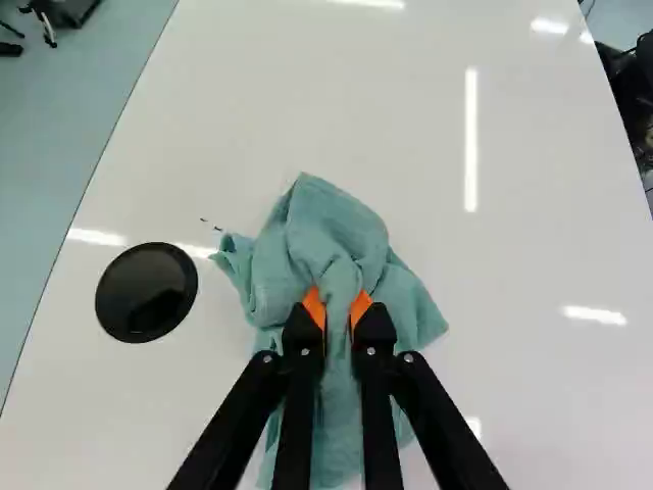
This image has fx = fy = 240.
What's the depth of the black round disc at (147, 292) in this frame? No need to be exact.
Approximately 22 cm
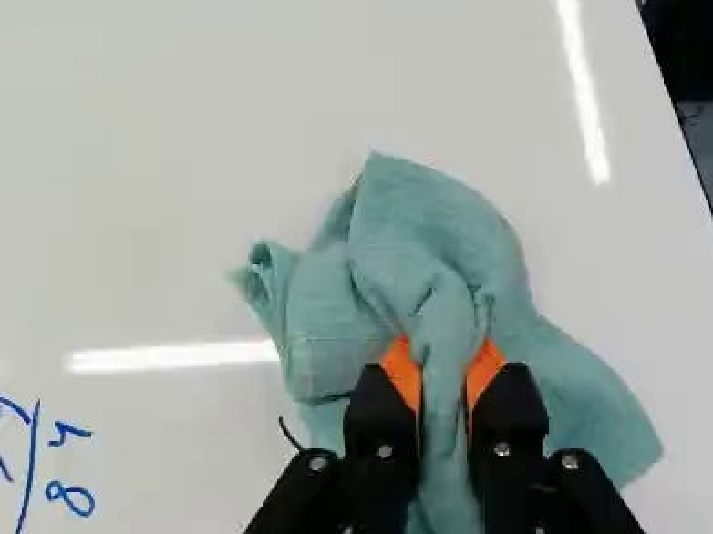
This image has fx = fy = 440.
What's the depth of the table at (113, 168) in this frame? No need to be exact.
Approximately 29 cm
